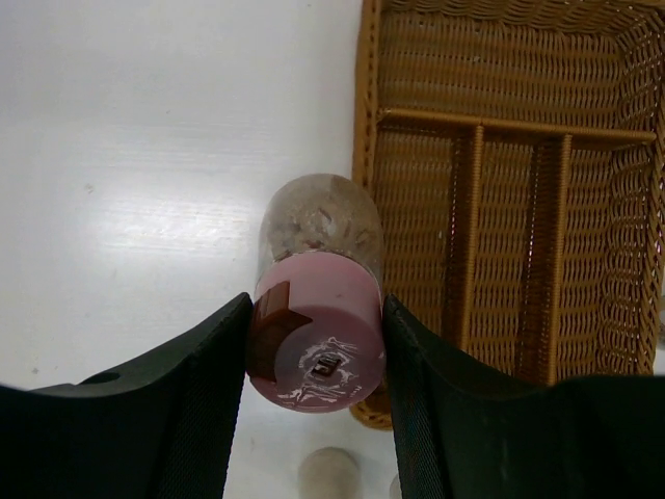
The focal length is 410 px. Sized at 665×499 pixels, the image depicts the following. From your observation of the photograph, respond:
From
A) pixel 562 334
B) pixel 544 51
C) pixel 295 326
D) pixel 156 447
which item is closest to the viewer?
pixel 156 447

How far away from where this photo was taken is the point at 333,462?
1.295 feet

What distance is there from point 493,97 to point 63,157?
15.86 inches

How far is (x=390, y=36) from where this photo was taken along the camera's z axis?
1.236ft

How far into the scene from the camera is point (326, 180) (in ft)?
0.658

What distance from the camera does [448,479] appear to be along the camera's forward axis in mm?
66

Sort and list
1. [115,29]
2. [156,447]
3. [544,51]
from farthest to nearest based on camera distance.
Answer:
[544,51]
[115,29]
[156,447]

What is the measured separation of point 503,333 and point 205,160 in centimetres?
34.0

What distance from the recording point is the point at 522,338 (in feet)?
1.346

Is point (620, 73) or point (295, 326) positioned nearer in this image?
point (295, 326)

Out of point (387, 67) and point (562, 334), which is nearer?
point (387, 67)

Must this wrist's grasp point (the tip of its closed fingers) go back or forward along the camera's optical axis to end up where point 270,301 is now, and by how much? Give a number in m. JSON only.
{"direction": "back", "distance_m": 0.026}

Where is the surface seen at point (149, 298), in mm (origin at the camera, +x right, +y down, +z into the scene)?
(-171, 42, 379)

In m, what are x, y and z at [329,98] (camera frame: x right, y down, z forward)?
(-0.002, -0.146, 0.385)

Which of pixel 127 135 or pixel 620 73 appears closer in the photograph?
pixel 127 135

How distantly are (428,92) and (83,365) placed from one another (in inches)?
16.27

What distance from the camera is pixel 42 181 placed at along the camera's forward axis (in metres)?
0.359

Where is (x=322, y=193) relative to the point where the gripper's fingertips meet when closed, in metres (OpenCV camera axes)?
(0.002, -0.044, 0.036)

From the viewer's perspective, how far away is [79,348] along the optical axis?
374mm

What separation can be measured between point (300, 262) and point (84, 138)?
1.070ft

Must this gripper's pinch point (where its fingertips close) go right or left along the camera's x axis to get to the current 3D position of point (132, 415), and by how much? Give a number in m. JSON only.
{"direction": "left", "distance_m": 0.023}

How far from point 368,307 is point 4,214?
1.255 ft

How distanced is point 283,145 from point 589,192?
1.038 ft

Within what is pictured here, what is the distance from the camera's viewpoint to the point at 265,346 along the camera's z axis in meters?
0.123

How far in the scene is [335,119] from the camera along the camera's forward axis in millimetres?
387

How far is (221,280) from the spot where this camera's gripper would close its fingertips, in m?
0.256

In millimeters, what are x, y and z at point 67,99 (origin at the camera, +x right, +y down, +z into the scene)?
(-234, -136, 356)
